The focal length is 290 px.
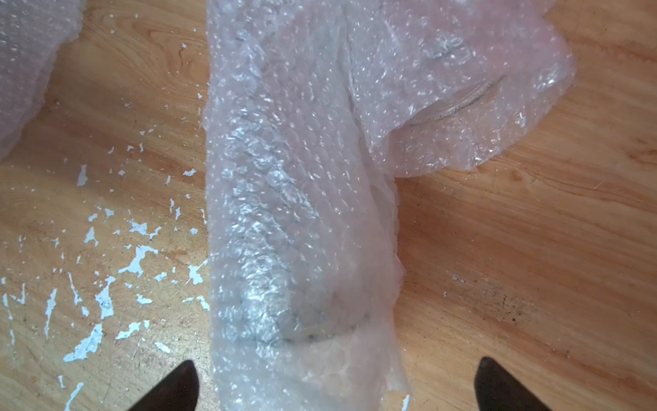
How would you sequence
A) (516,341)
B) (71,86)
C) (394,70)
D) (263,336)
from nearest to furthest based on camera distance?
1. (263,336)
2. (394,70)
3. (516,341)
4. (71,86)

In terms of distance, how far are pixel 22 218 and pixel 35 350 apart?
0.109 meters

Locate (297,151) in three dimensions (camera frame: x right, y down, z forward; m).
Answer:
(-0.016, -0.026, 0.153)

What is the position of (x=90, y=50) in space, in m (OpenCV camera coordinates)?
(-0.239, -0.145, 0.300)

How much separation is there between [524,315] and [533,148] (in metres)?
0.129

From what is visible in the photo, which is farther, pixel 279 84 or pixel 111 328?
pixel 111 328

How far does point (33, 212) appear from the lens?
26.9 cm

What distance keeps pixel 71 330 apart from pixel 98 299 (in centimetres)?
3.1

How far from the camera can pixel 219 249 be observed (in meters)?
0.154

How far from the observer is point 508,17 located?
0.150 m

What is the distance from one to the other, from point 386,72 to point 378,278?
0.105 metres

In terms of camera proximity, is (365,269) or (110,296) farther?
(110,296)

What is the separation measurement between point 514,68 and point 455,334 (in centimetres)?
17.3

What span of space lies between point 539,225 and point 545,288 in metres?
0.046

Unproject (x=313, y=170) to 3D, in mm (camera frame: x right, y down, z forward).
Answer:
(-8, -17, 153)

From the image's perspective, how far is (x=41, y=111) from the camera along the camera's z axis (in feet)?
0.952

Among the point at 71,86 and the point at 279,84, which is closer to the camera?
the point at 279,84

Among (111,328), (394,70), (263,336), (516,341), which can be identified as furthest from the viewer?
(111,328)

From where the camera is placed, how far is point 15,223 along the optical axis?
0.881ft

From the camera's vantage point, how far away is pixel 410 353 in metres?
0.216

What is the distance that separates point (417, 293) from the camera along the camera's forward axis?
0.224 metres

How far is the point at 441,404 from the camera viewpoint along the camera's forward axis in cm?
20.6

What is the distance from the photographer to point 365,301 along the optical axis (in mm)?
145
